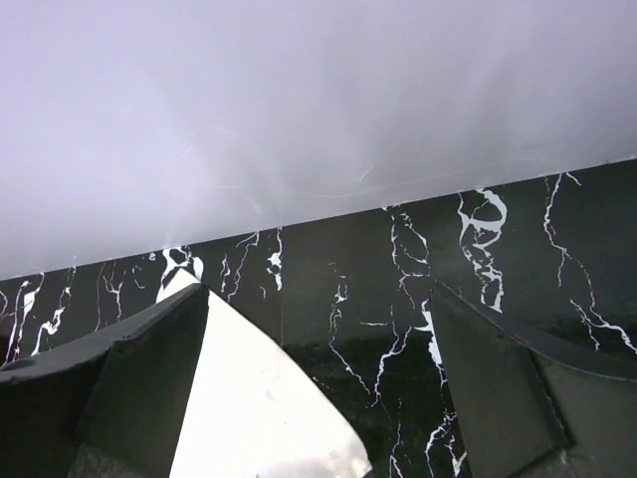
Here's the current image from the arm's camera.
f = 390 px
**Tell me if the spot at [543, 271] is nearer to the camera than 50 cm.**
Yes.

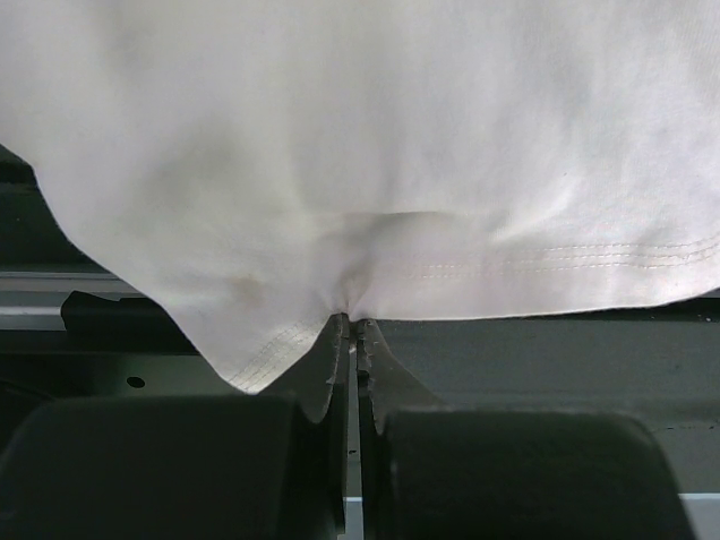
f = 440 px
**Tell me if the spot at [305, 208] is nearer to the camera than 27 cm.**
Yes.

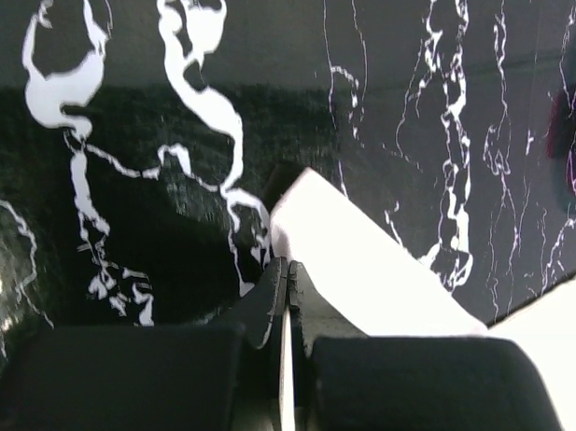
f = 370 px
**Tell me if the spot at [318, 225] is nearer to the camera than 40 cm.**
Yes.

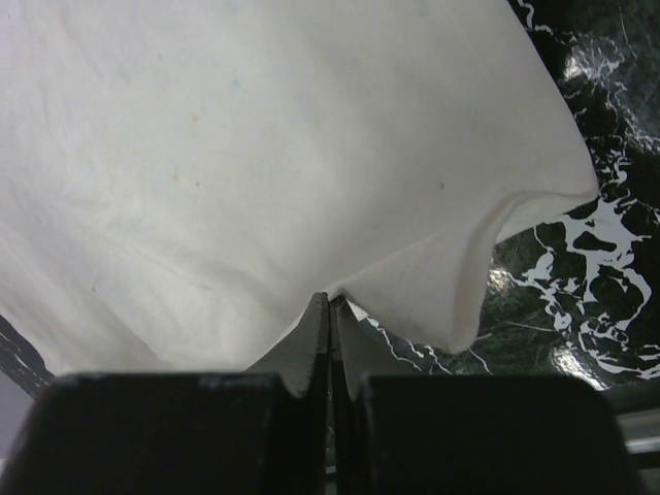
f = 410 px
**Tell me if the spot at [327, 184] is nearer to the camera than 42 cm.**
Yes.

